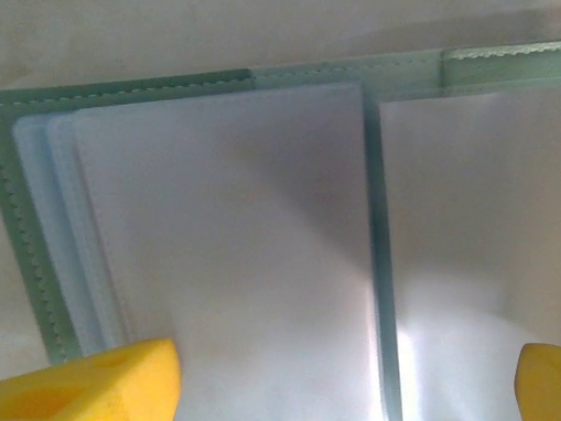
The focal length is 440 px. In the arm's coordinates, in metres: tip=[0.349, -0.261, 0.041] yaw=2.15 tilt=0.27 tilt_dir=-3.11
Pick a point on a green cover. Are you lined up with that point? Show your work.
Green cover: pixel (451, 72)
Spot straight below the gripper: (341, 338)
Offset right in the image ≈ 0.027 m
Offset up in the image ≈ 0.062 m
Image right, in the arm's axes = (cos(yaw), sin(yaw)) = (cos(2.15), sin(2.15)) = (-0.547, 0.837)
Image up, in the arm's axes = (-sin(yaw), cos(yaw)) = (-0.837, -0.547)
Move = offset right × image right + offset up × image up = 0.027 × (-0.547, 0.837) + 0.062 × (-0.837, -0.547) = (-0.067, -0.011) m
Goal = tip + move = (0.349, -0.261) + (-0.067, -0.011) = (0.282, -0.272) m
Length of the move = √((-0.067)² + (-0.011)²) = 0.068 m
Lined up (within 0.02 m)? 0.068 ≥ 0.02, so no
